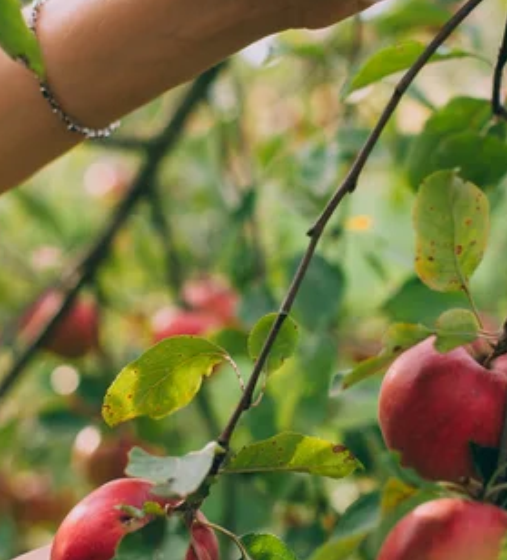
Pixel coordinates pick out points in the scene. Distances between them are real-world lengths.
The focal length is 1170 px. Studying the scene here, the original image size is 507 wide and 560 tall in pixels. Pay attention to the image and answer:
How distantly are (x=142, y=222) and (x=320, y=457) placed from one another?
1.63 meters

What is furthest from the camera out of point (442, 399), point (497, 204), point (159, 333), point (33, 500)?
point (33, 500)

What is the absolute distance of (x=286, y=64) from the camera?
98.7 inches

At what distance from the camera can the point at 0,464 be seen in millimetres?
2073

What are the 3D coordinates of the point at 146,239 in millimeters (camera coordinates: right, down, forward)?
(-200, -76, 2197)

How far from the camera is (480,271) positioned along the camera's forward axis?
191cm

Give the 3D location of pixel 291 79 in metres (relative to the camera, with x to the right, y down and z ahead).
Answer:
(0.09, -0.50, 2.90)

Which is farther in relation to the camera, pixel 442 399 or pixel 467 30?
pixel 467 30

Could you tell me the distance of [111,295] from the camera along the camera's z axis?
2.08 meters

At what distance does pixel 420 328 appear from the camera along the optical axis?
660 mm

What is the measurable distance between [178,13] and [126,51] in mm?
66

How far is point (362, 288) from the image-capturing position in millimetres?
1876

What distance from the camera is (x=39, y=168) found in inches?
41.5

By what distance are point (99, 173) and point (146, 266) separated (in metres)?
0.79

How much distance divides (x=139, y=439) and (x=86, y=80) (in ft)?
2.65

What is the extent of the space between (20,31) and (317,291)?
70 cm

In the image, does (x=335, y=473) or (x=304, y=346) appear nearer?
(x=335, y=473)

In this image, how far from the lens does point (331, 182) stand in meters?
1.41

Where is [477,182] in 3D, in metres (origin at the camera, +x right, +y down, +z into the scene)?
(0.18, -0.08, 0.92)

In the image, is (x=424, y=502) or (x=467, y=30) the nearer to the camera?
(x=424, y=502)

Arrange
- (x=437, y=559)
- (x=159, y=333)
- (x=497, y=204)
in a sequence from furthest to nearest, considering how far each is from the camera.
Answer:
(x=159, y=333)
(x=497, y=204)
(x=437, y=559)

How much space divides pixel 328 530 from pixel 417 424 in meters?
0.69

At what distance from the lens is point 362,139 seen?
1.39 meters
